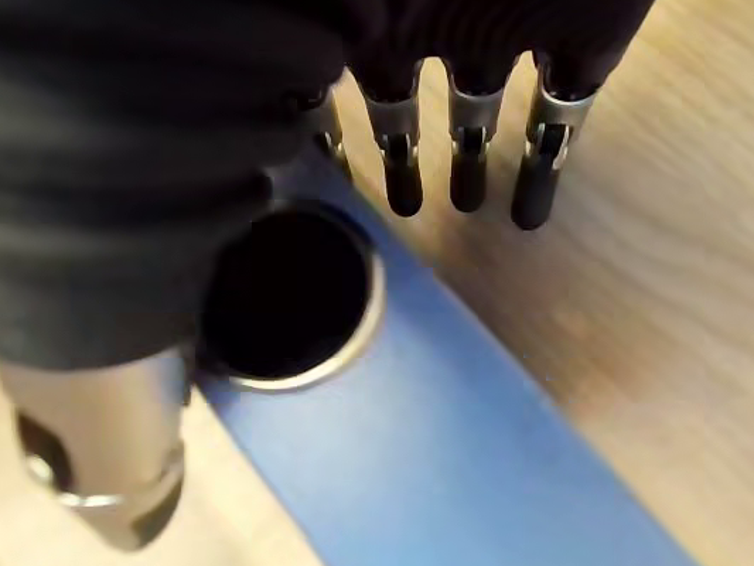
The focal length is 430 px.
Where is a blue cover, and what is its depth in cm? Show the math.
Pixel: (456, 508)
Opposite edges: (328, 565), (533, 383)
Size in the image = √((533 − 328)² + (565 − 383)²) = 274 px
Physical size ≈ 6.9 cm
Depth = focal length × physical size / size in the image = 430 × 6.9 / 274 = 10.8 cm
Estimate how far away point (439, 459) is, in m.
0.106
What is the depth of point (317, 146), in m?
0.119
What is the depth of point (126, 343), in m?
0.061
